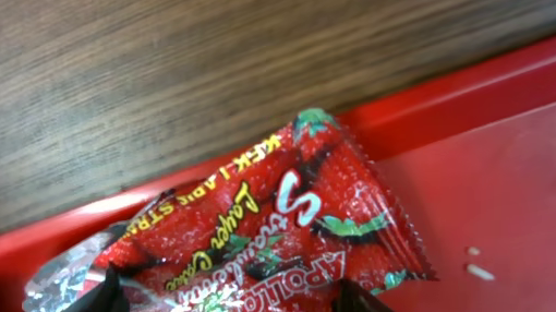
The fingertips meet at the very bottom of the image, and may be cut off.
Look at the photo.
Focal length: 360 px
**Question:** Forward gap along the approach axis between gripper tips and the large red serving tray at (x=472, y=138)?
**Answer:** 1.4 cm

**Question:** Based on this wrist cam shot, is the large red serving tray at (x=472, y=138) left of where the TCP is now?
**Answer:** no

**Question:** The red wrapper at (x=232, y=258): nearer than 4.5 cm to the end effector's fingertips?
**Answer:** yes

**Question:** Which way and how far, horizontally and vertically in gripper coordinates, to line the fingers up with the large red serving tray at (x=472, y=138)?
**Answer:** right 6.3 cm, then up 4.1 cm

